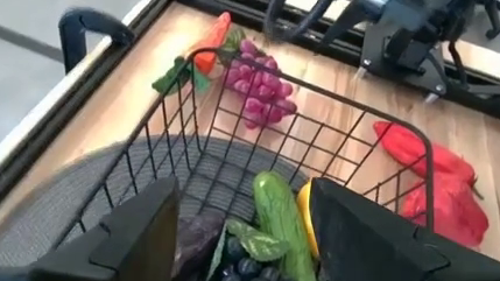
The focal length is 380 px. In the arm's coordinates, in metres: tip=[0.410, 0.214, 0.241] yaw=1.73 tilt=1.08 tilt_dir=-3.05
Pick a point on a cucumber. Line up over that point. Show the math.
Cucumber: pixel (283, 224)
Going straight down, the gripper lands: below the image
Error right in the image ≈ 0.077 m
Error up in the image ≈ 0.103 m
Image right, in the arm's axes = (cos(yaw), sin(yaw)) = (cos(1.73), sin(1.73)) = (-0.159, 0.987)
Image up, in the arm's axes = (-sin(yaw), cos(yaw)) = (-0.987, -0.159)
Move = error right × image right + error up × image up = 0.077 × (-0.159, 0.987) + 0.103 × (-0.987, -0.159) = (-0.114, 0.060) m
Target = tip + move = (0.410, 0.214) + (-0.114, 0.060) = (0.296, 0.274) m
Length of the move = √((-0.114)² + 0.060²) = 0.129 m
Lined up to begin with (within 0.02 m)? 0.129 ≥ 0.02, so no
